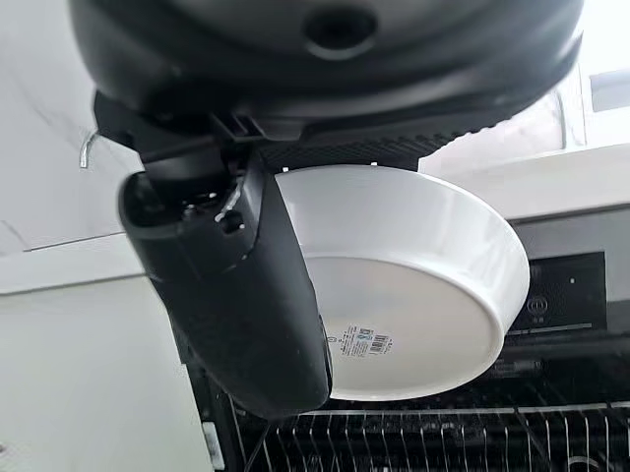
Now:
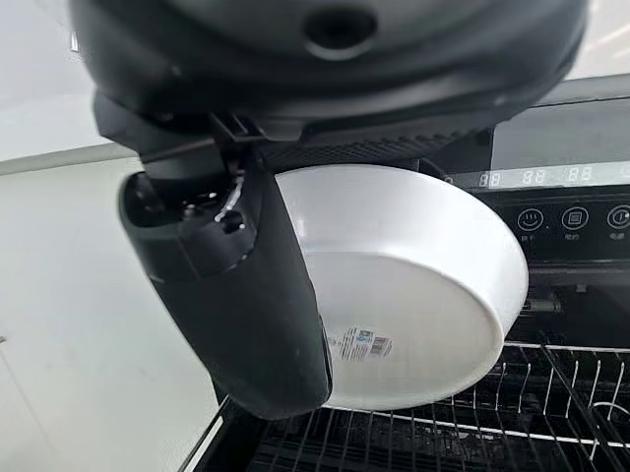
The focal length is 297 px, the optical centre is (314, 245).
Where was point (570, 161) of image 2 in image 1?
hidden
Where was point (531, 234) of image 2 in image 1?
hidden
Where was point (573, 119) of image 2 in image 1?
hidden
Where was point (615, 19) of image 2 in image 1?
[493, 194]
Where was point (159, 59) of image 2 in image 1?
on the gripper
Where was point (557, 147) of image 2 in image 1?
hidden
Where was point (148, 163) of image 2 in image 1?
on the gripper
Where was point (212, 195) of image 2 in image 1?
on the gripper
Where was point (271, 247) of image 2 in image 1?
on the gripper
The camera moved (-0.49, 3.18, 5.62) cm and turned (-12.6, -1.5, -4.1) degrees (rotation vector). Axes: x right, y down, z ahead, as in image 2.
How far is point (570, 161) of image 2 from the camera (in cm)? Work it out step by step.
Match in image 1: hidden, so can't triangulate
Depth by eye ≈ 17.1 cm
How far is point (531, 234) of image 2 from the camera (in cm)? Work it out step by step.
Match in image 1: hidden, so can't triangulate
Depth by eye ≈ 19.1 cm
